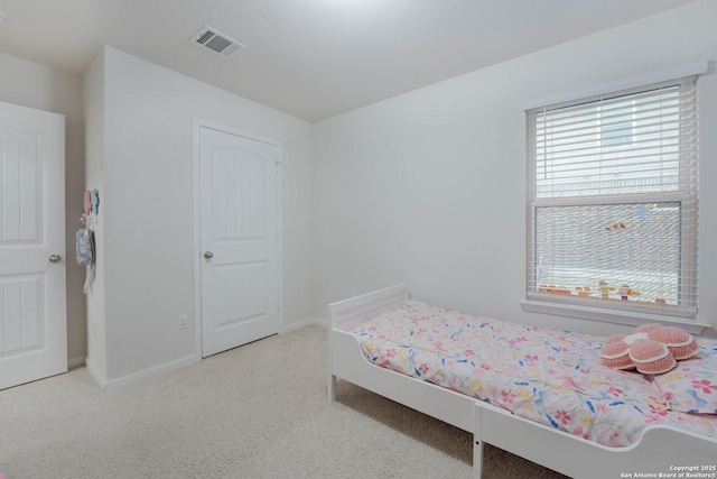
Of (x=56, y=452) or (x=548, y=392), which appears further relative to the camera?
(x=56, y=452)

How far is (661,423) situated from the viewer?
104cm

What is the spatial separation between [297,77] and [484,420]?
2.62 meters

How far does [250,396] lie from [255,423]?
0.31m

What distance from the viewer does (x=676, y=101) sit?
1778 millimetres

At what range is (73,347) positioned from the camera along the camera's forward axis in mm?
2484

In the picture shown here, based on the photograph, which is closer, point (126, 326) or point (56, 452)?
point (56, 452)

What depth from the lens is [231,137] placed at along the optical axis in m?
2.80

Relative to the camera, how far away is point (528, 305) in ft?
7.20

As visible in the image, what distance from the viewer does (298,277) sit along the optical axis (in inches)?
136

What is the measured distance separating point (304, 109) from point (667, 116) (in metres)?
2.78

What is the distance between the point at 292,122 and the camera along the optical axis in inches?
132

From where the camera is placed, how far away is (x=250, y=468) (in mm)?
1429

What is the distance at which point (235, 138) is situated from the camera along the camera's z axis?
2834 mm

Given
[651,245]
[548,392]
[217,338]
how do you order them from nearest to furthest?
1. [548,392]
2. [651,245]
3. [217,338]

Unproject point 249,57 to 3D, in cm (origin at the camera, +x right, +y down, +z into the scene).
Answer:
(-78, -130, 223)

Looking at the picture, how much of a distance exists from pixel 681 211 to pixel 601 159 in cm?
50

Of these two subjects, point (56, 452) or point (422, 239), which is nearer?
point (56, 452)

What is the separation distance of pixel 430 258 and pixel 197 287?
198 centimetres

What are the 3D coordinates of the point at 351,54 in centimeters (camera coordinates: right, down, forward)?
(-5, -131, 219)

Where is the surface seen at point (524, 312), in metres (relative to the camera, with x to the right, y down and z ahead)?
(1.19, 0.52, 2.23)

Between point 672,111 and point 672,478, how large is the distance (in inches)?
73.7

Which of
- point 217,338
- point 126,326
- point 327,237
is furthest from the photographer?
point 327,237
